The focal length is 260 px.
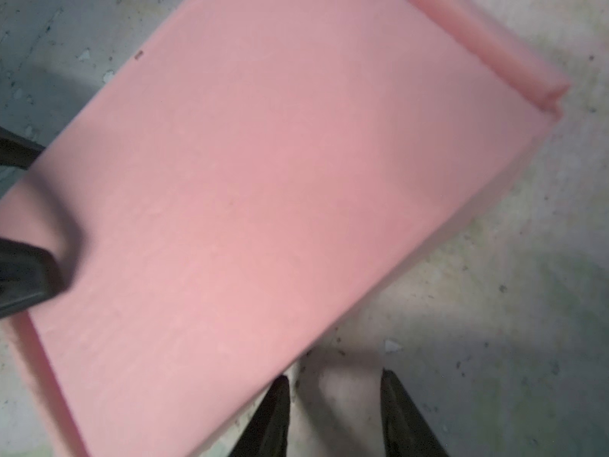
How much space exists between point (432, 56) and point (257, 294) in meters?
0.075

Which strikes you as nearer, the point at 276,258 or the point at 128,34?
the point at 276,258

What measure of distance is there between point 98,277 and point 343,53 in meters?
0.096

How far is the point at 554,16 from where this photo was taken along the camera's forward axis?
9.6 centimetres

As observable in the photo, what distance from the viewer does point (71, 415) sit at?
81 mm

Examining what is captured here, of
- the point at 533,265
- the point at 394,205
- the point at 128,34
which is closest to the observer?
the point at 394,205

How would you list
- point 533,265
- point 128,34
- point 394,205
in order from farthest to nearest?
point 128,34
point 533,265
point 394,205

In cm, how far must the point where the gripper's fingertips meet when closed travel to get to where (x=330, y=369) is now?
0.9

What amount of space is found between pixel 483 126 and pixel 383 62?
0.102ft

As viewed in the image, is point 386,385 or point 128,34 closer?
point 386,385

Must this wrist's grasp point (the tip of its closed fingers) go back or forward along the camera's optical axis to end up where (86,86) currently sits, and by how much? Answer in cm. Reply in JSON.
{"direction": "forward", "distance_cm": 6.8}

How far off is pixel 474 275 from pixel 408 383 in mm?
45

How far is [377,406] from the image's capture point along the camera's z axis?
93 millimetres

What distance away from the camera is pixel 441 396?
3.44 inches

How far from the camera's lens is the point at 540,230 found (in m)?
0.086

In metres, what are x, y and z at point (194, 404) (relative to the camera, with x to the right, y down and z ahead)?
(-0.029, 0.044, 0.070)

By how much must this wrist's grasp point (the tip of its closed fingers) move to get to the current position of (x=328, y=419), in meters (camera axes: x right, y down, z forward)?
(0.001, 0.016, 0.006)

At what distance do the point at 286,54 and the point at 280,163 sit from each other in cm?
3.2

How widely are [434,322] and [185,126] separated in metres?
0.107

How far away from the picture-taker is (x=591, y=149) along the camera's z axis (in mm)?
86

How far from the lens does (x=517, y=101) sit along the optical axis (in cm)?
5.8

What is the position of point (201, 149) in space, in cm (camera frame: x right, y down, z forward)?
(-3.1, -2.2, 8.4)

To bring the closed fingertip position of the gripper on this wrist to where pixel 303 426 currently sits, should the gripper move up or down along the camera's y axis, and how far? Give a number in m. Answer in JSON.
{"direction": "down", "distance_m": 0.019}

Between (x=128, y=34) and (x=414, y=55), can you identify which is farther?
(x=128, y=34)

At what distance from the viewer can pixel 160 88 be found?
9.2cm

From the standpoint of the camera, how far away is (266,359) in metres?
0.066

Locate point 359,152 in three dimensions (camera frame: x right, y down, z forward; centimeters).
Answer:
(1.5, -1.9, 6.9)
